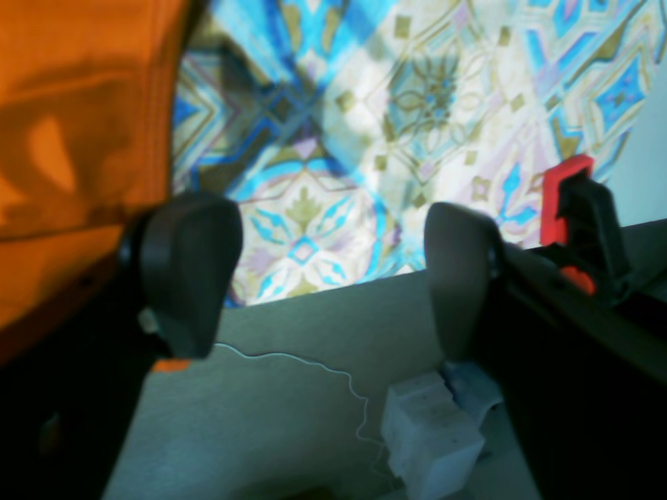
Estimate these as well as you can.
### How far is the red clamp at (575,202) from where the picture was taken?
Approximately 22.1 cm.

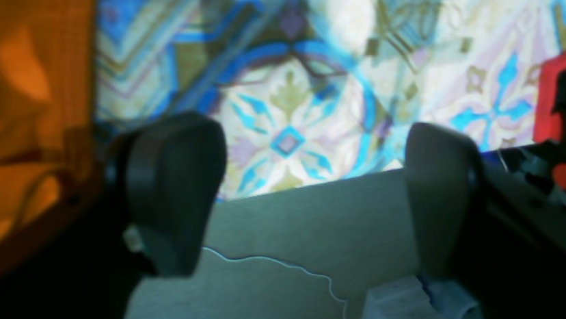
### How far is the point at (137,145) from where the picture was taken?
Approximately 8.1 cm.

